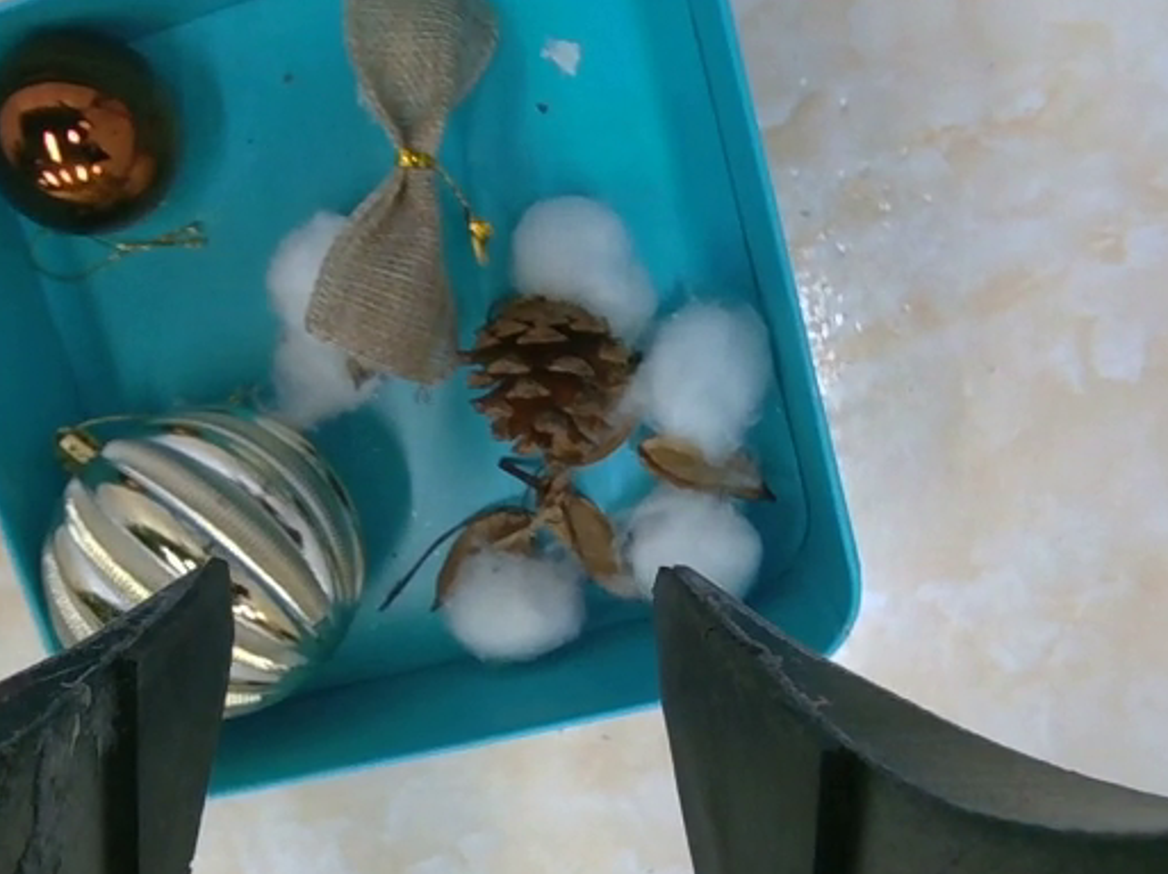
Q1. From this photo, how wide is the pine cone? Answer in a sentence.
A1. Width-wise, the pine cone comes in at 0.037 m.

